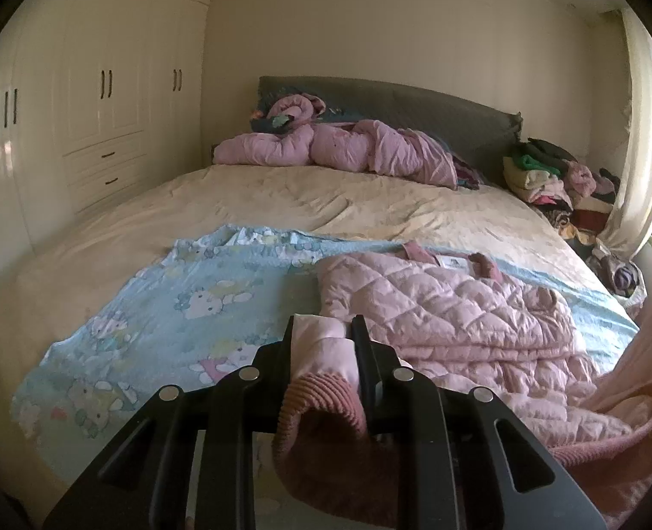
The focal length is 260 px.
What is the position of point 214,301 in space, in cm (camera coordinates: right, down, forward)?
(-18.6, 6.2, 40.9)

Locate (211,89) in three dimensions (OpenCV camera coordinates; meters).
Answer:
(-1.117, -1.707, 1.985)

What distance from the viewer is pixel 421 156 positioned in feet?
3.92

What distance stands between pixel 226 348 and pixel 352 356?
11.61 inches

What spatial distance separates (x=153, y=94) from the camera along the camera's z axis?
146.7cm

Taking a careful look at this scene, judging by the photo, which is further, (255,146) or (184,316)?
(255,146)

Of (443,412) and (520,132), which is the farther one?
(520,132)

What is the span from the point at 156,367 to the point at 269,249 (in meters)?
0.32

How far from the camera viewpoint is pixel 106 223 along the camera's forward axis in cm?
63.6

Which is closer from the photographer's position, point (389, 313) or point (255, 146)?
point (389, 313)

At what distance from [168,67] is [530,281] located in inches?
106.51

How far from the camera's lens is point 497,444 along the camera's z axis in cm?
4.2

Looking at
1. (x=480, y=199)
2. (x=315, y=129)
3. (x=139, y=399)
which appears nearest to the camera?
(x=139, y=399)

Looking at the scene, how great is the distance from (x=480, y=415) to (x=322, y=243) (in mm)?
500

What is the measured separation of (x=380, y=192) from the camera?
1040mm

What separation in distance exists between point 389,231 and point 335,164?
2.534 feet

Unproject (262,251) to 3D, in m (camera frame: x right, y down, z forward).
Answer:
(-0.130, -0.027, 0.527)

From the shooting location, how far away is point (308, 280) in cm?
47.4

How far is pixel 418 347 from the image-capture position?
0.993 ft

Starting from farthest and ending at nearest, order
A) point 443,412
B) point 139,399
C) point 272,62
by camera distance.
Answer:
point 272,62
point 139,399
point 443,412

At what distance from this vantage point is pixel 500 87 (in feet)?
4.78

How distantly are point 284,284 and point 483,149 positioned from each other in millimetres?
1912

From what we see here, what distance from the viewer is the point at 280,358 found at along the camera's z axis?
8.3 centimetres
